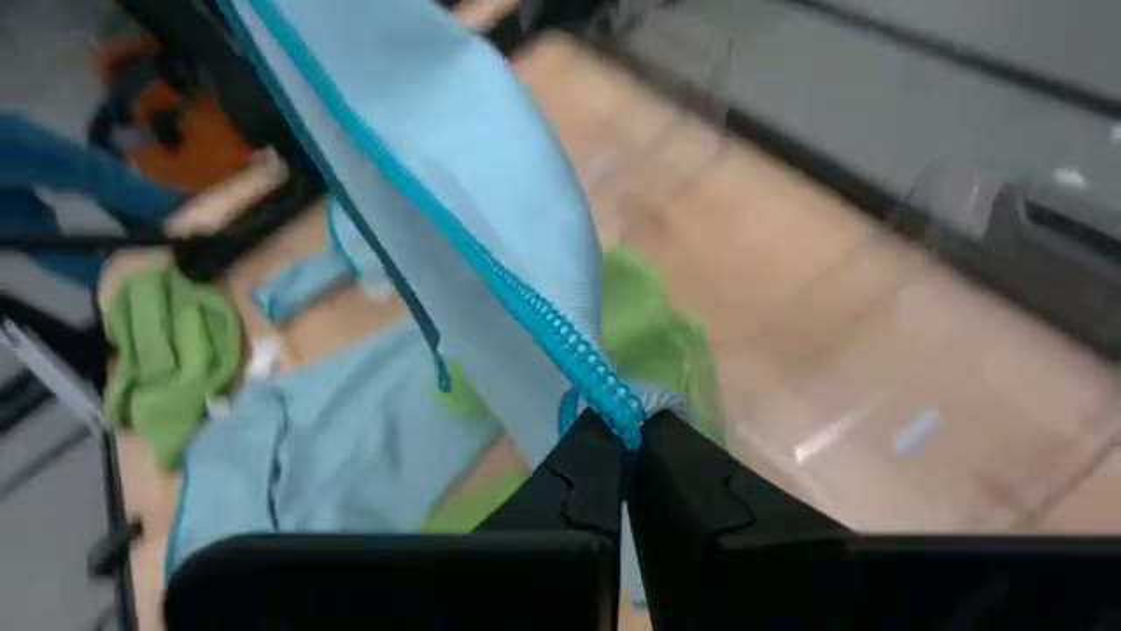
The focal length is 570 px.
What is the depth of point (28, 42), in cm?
257.3
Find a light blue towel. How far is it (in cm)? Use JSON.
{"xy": [337, 453], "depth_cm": 51.4}
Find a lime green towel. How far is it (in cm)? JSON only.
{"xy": [172, 326], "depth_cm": 64.5}
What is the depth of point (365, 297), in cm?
61.9
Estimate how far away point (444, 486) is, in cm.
47.5
